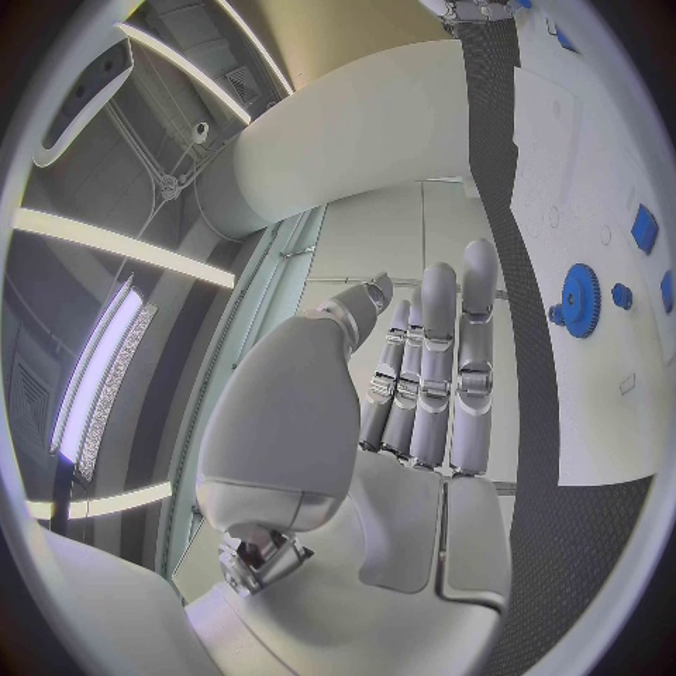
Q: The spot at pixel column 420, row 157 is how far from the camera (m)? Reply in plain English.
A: Looks like 0.93 m.
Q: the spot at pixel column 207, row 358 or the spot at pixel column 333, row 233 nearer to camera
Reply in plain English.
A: Pretty sure it's the spot at pixel column 207, row 358.
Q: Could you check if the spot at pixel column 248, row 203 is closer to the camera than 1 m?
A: No
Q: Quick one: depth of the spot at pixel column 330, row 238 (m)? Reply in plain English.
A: 1.55 m from the camera.
